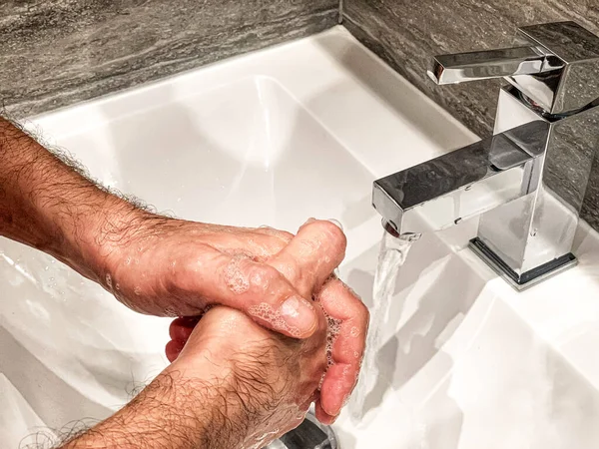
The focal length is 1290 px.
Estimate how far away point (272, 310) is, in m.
0.707
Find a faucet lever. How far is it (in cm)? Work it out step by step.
Position in the image: (486, 64)
Edge pixels: (426, 72), (545, 58)
Apparent size = √((545 − 426)² + (72 − 58)²) = 120 px
Actual size ≈ 6.5 cm
Distance = focal length × actual size / apparent size = 1290 × 6.5 / 120 = 69.9 cm
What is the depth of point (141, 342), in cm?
89.3
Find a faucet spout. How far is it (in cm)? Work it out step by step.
Position in the image: (462, 181)
Edge pixels: (380, 213), (544, 147)
Apparent size = √((544 − 380)² + (213 − 147)²) = 177 px
Actual size ≈ 10.1 cm
Distance = focal length × actual size / apparent size = 1290 × 10.1 / 177 = 73.6 cm
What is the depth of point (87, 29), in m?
0.903
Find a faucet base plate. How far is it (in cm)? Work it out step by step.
Position in the image: (526, 275)
Edge pixels: (470, 248), (574, 265)
Apparent size = √((574 − 470)² + (265 − 248)²) = 105 px
Actual size ≈ 6.6 cm
Distance = focal length × actual size / apparent size = 1290 × 6.6 / 105 = 81.1 cm
